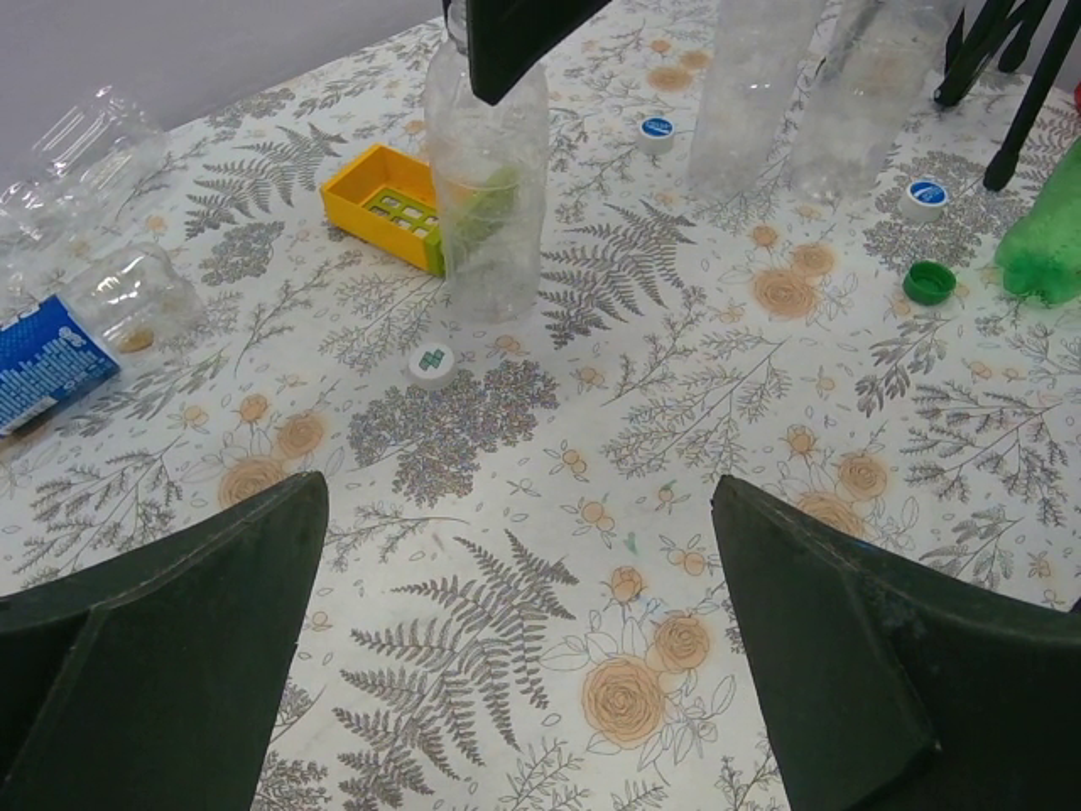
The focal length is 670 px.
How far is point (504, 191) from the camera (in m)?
0.35
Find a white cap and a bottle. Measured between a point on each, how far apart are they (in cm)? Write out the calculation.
White cap: at (924, 198), depth ≈ 48.1 cm
Bottle: at (485, 151), depth ≈ 33.2 cm
Offset across the image ≈ 31.4 cm
Depth offset = 48.1 - 33.2 = 14.9 cm
Straight-line distance = √(offset across the image² + depth offset²) = √(31.4² + 14.9²) = 34.8 cm
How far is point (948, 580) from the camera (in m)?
0.09
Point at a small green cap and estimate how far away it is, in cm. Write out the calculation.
Pixel: (929, 283)
Edge pixels: (909, 271), (949, 296)
Size in pixels = √((949 - 909)² + (296 - 271)²) = 47 px
Real size ≈ 3.0 cm
Depth = focal length × real size / size in pixels = 670 × 3.0 / 47 = 42.8 cm
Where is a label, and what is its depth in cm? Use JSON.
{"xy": [51, 362], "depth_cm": 38.2}
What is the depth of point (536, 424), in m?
0.40
